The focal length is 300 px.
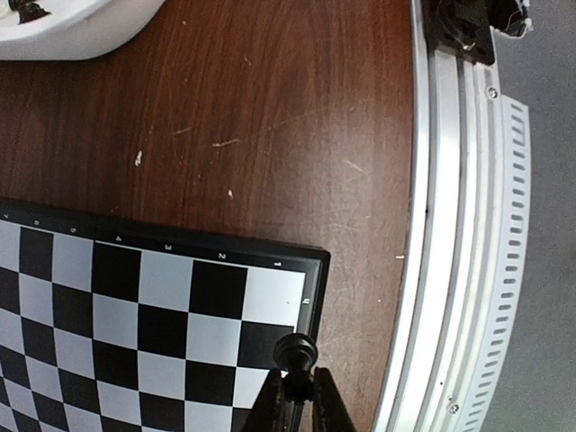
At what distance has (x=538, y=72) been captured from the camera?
8.43 inches

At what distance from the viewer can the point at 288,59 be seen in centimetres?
18.1

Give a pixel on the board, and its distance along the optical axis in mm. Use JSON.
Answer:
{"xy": [136, 305], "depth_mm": 158}

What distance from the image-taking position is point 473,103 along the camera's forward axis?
203mm

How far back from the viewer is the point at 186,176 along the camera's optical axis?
0.175 meters

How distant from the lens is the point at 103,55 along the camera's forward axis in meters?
0.160

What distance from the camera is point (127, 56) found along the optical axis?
16.4 cm

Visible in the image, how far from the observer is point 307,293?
0.173m

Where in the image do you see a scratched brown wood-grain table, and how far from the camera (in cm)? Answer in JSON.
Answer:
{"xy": [270, 108], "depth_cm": 18.1}

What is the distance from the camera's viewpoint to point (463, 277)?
0.679 feet

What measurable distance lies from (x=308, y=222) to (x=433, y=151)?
0.348ft

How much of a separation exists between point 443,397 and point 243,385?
170mm

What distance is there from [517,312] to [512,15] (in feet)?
0.976

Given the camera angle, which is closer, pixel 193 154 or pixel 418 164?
pixel 193 154

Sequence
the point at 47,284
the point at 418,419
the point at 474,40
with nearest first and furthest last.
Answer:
the point at 47,284 < the point at 474,40 < the point at 418,419

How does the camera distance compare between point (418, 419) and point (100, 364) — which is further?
point (418, 419)

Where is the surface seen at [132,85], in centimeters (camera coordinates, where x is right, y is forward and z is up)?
(-10.8, 16.6, 9.2)

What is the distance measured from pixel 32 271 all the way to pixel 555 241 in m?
0.436

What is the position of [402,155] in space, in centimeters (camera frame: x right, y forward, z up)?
(7.3, 19.6, 4.8)
